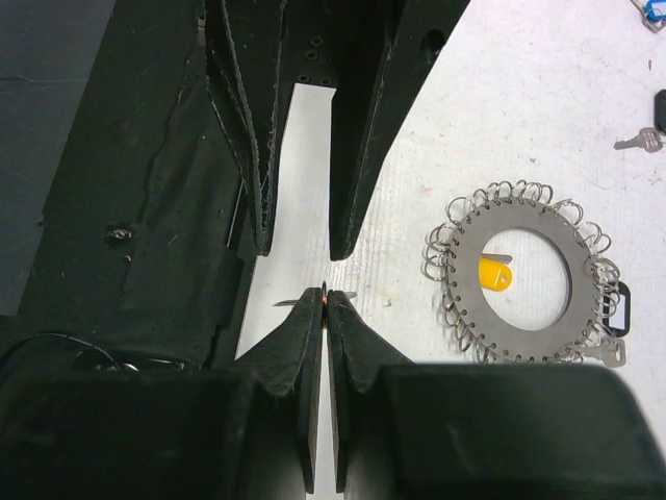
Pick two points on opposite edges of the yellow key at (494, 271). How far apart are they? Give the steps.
Real size: about 2.3 cm
Edge pixels: (489, 289), (498, 262)
Apparent size = sqrt((498 - 489)^2 + (289 - 262)^2) = 28 px
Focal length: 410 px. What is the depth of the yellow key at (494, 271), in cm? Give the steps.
Distance from the camera = focal length * real size / apparent size = 410 * 2.3 / 28 = 33.7 cm
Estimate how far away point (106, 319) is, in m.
0.284
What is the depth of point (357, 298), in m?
0.315
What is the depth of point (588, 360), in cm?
33.4
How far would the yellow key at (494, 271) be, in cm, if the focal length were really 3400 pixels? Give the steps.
Distance from the camera = focal length * real size / apparent size = 3400 * 2.3 / 28 = 279.3 cm
